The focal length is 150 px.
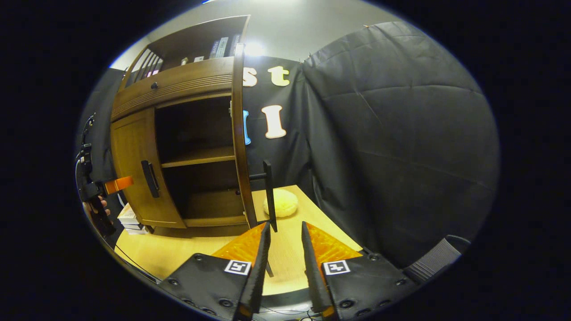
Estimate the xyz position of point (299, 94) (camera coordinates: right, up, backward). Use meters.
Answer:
(0.108, 0.664, -1.070)

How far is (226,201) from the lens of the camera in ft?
1.908

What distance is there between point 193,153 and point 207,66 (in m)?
0.334

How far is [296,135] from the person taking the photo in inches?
44.78

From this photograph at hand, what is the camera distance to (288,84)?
1.041 m

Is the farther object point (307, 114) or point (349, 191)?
point (307, 114)

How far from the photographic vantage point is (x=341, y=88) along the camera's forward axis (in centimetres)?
64.0

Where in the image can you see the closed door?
(133, 169)

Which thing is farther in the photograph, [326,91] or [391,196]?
[326,91]

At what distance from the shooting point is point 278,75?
3.266 feet

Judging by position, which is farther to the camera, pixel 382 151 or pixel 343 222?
pixel 343 222

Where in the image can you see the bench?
[178,253]

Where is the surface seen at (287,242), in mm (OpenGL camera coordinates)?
(5, -333, -457)

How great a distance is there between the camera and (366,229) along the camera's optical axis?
642mm

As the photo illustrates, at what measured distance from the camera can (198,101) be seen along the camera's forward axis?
0.333 metres

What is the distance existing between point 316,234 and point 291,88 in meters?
1.235

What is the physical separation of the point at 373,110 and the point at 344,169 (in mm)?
439

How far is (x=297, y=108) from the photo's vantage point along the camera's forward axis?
1092mm

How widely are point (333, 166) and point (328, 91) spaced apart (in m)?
0.558
